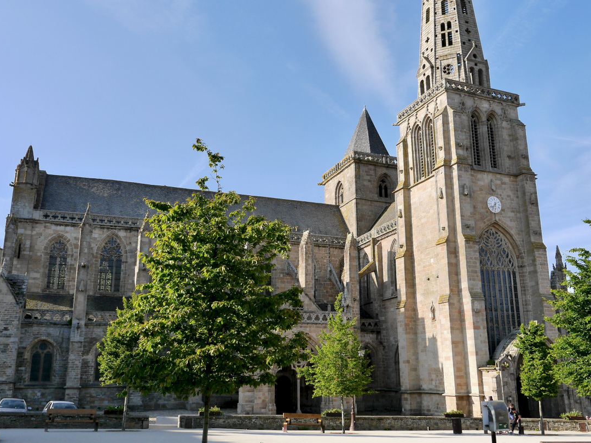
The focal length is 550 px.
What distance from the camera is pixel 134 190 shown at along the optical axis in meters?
42.5

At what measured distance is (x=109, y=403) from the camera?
31329 mm

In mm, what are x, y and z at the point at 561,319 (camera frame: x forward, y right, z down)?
(21091, 10399, 3844)

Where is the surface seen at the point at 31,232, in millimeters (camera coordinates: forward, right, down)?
(36594, -17371, 704)

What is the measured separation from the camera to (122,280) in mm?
37764

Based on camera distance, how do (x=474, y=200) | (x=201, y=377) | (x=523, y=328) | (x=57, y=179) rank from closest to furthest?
1. (x=201, y=377)
2. (x=523, y=328)
3. (x=474, y=200)
4. (x=57, y=179)

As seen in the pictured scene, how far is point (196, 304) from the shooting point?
44.3 feet

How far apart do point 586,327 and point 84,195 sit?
3353 cm

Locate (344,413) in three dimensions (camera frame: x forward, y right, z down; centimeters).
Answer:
(2797, 252, 983)

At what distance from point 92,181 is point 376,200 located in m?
23.1

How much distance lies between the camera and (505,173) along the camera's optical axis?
1409 inches

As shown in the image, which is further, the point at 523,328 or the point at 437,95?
the point at 437,95

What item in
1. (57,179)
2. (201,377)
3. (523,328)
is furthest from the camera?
(57,179)

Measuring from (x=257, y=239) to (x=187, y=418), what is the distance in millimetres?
12761

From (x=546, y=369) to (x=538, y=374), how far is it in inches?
20.9

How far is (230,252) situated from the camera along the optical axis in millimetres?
14310

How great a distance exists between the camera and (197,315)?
43.8 ft

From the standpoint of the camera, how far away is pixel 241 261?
14.2 metres

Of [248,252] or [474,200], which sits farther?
[474,200]

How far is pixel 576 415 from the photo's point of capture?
27224 mm

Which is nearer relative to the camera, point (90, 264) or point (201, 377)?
point (201, 377)

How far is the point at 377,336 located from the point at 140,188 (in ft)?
69.7

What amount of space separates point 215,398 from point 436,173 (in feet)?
66.5
